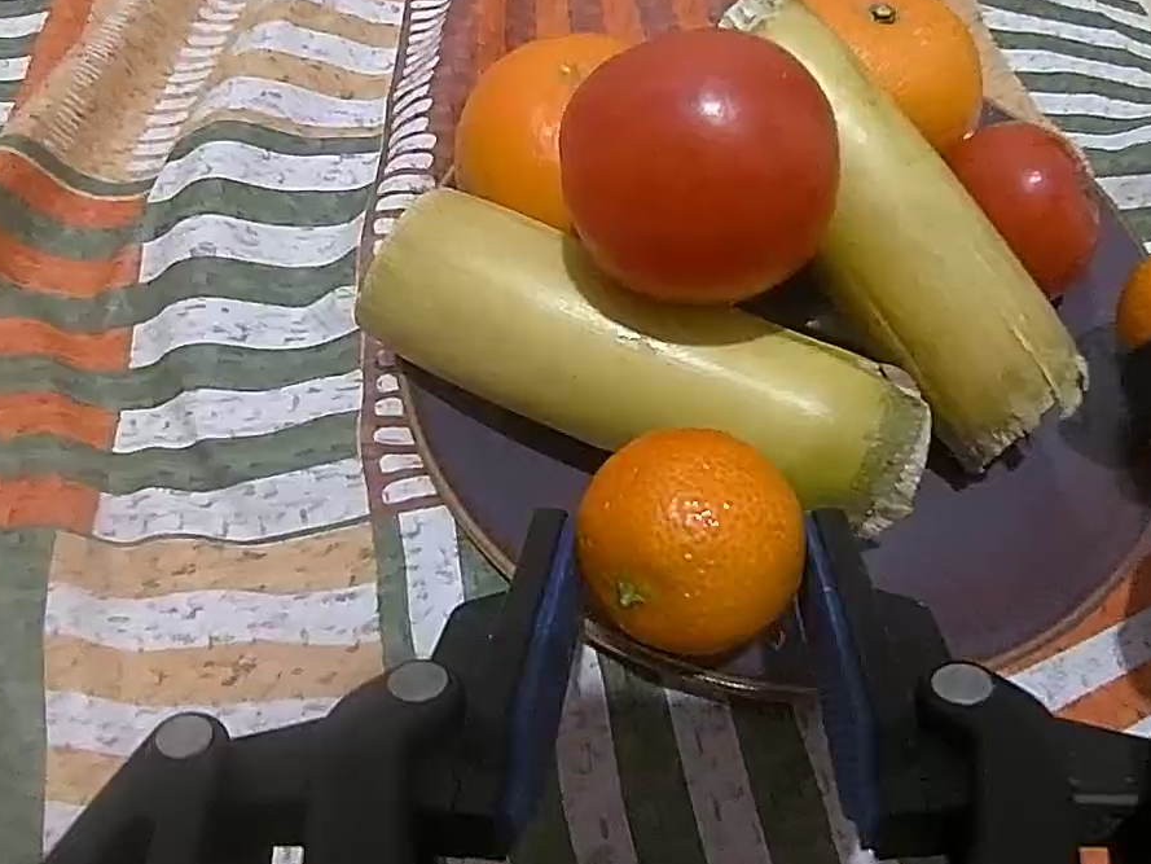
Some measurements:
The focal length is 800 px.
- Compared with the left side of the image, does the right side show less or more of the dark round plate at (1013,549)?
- More.
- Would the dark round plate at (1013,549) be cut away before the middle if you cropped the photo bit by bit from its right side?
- Yes.
